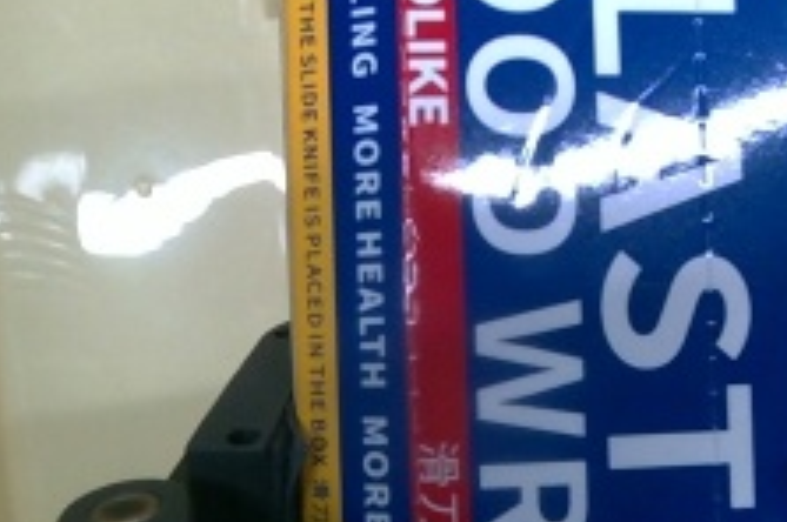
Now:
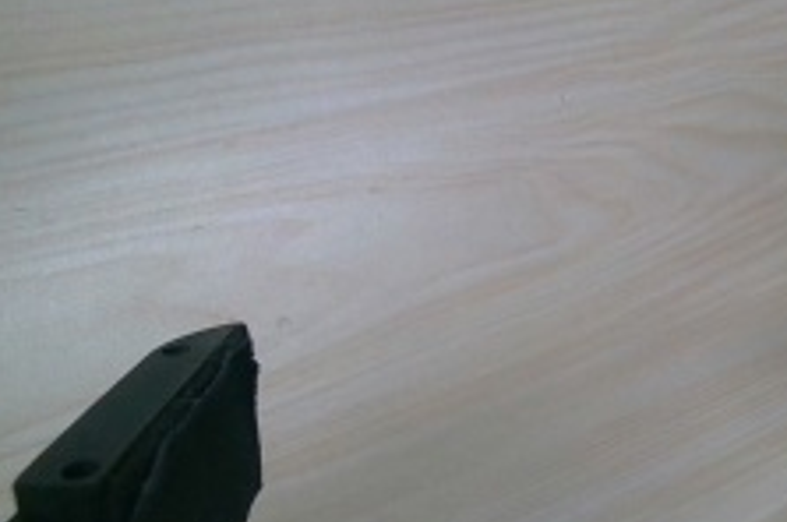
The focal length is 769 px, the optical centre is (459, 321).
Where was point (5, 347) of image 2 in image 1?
hidden
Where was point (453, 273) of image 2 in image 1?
hidden
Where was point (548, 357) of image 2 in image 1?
hidden
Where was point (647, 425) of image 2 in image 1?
out of view
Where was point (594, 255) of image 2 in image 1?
out of view
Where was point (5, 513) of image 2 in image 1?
hidden
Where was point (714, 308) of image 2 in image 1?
out of view
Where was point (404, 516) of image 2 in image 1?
hidden
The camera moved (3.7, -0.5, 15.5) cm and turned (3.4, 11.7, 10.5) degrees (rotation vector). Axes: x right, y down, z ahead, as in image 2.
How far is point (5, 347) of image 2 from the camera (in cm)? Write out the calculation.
Match in image 1: hidden, so can't triangulate
Estimated depth ≈ 19.9 cm
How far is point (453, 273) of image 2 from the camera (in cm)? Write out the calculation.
Match in image 1: hidden, so can't triangulate
Estimated depth ≈ 25.0 cm
